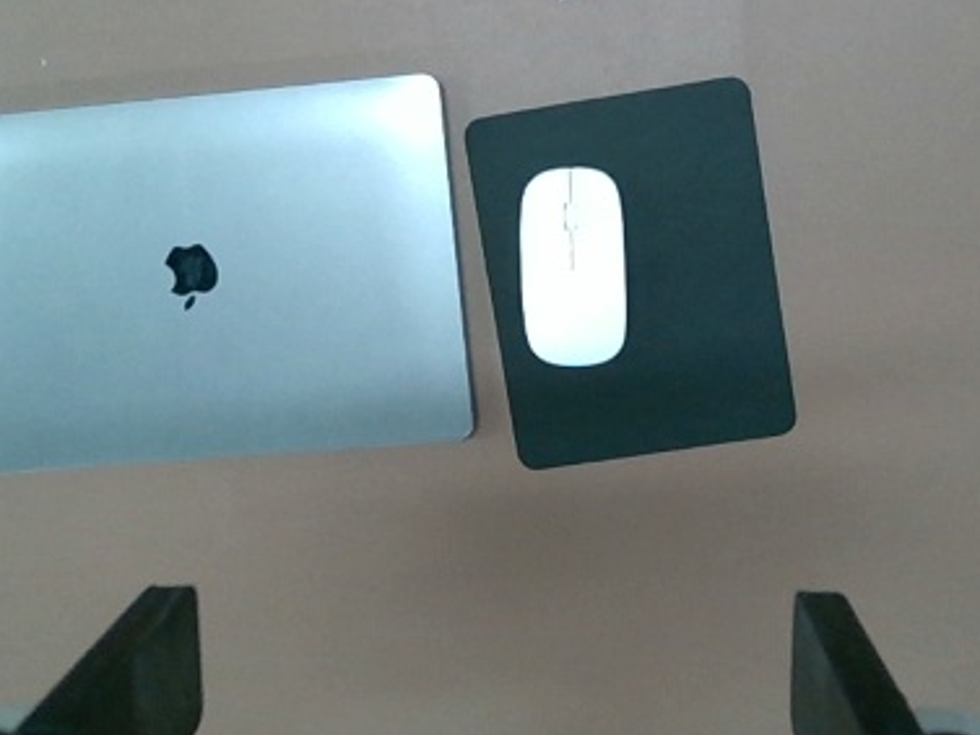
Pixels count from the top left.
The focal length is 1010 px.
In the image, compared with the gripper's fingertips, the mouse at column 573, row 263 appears higher.
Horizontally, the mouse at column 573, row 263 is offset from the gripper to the right.
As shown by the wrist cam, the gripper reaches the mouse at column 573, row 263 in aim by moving up.
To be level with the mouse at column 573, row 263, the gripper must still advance 404mm.
